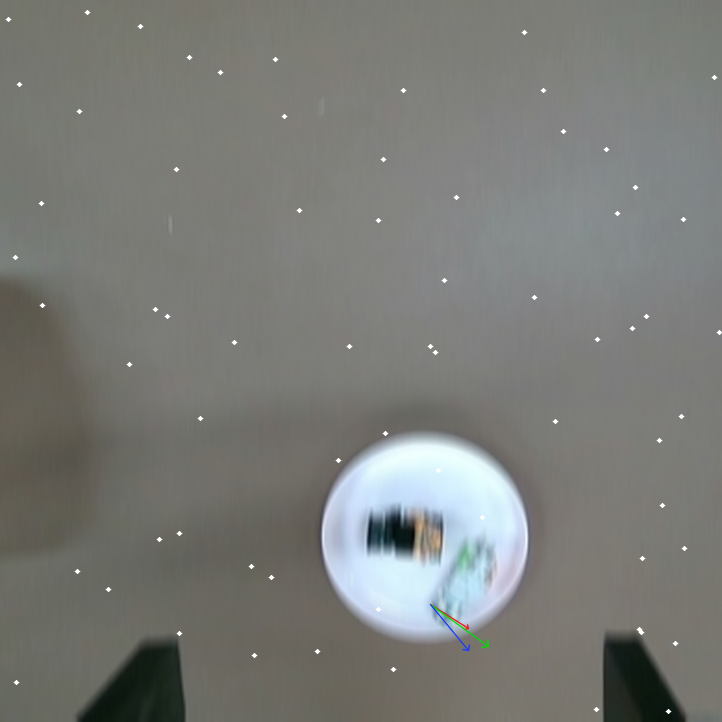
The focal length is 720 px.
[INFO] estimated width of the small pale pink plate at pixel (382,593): 186mm
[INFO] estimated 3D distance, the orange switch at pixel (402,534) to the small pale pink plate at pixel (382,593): 68mm
